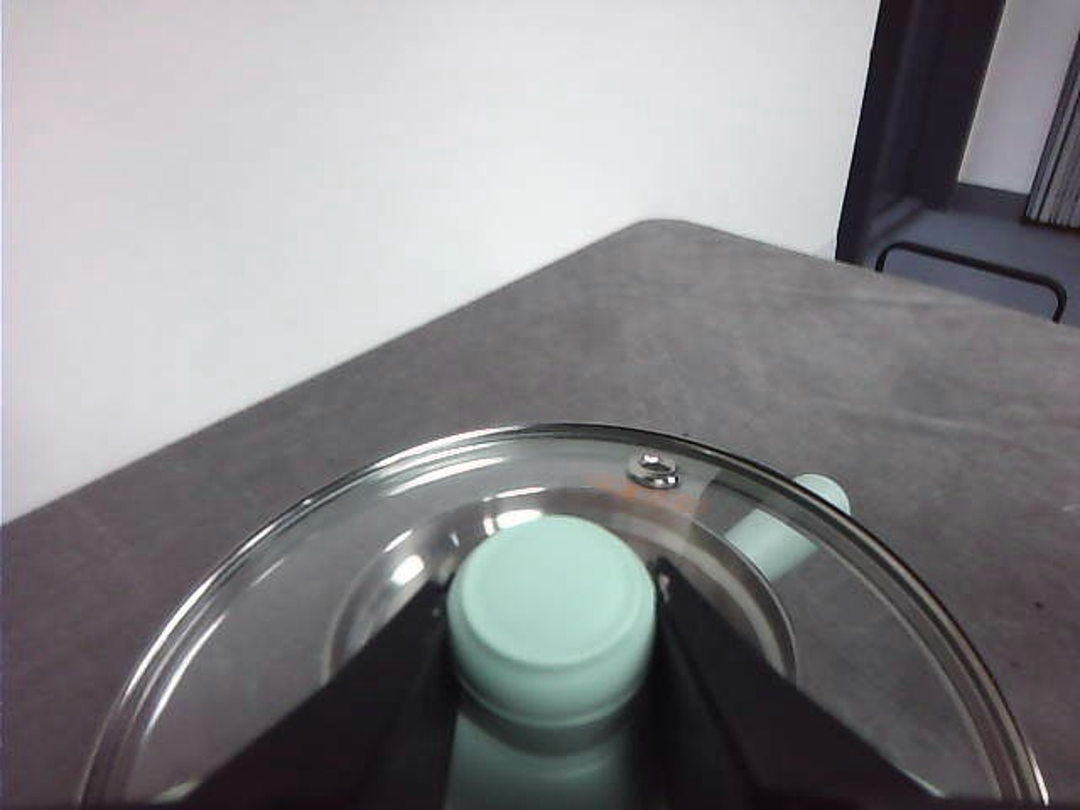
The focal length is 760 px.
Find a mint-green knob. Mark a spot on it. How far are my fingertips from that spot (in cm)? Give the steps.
Where the fingertips would meet: at (558, 589), depth ~ 12.3 cm
Mint-green knob: at (552, 599), depth ~ 10.8 cm
Forward = object depth - fingertip depth = 10.8 - 12.3 = -1.5 cm
Right of the fingertips ~ -0.1 cm
Down from the fingertips ~ -0.2 cm
Distance = sqrt(forward**2 + right**2 + down**2) = sqrt((-1.5)**2 + (-0.1)**2 + (-0.2)**2) = 1.5 cm
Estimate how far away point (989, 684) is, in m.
0.138
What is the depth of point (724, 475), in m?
0.188
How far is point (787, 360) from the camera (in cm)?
66.9
